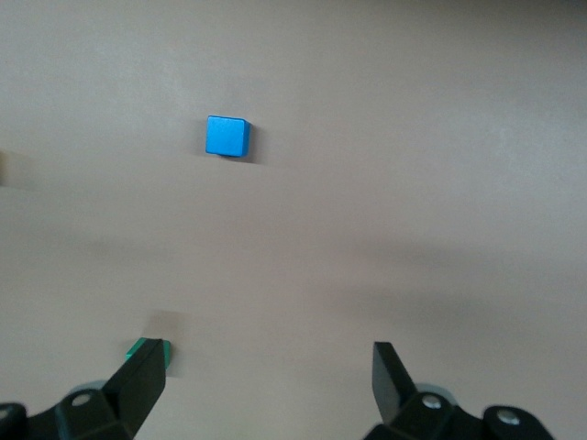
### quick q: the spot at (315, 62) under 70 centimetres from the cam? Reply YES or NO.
YES

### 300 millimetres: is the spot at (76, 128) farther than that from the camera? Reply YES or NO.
YES

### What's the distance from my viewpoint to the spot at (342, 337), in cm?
57.6 centimetres

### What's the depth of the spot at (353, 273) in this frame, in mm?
554 millimetres

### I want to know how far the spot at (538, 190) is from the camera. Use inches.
20.6 inches

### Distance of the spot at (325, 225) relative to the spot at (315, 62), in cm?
23.4 centimetres

